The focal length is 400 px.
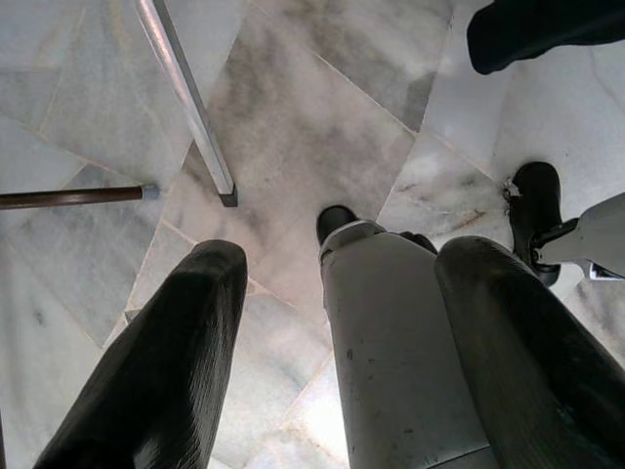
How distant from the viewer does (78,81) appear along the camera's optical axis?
598mm

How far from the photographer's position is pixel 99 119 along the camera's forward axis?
604mm

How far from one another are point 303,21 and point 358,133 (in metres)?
0.179

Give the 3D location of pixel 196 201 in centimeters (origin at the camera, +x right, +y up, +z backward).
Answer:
(-18.8, 5.3, -61.3)

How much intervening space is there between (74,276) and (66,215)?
0.099m

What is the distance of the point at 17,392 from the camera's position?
26.45 inches

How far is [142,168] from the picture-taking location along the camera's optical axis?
2.002 feet

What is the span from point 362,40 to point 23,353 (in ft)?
2.434

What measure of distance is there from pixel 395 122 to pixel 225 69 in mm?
264

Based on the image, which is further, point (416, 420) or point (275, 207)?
point (275, 207)

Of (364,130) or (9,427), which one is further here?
(9,427)

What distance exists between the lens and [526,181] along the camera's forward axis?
0.586 meters

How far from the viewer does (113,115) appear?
60.2cm

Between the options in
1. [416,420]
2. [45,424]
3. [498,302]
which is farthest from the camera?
[45,424]

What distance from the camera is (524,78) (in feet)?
1.892

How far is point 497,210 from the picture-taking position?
60.6 centimetres

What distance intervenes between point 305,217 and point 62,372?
48.9 centimetres

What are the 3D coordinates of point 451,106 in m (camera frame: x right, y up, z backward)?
(0.196, 0.192, -0.585)

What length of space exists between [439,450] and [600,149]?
2.175ft

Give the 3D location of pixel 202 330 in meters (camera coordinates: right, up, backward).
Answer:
(-0.019, -0.015, -0.065)

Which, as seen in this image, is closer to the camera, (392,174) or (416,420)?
(416,420)

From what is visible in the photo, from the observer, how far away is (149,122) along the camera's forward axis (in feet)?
1.970

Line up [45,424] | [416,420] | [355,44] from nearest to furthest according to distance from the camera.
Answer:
[416,420] < [355,44] < [45,424]
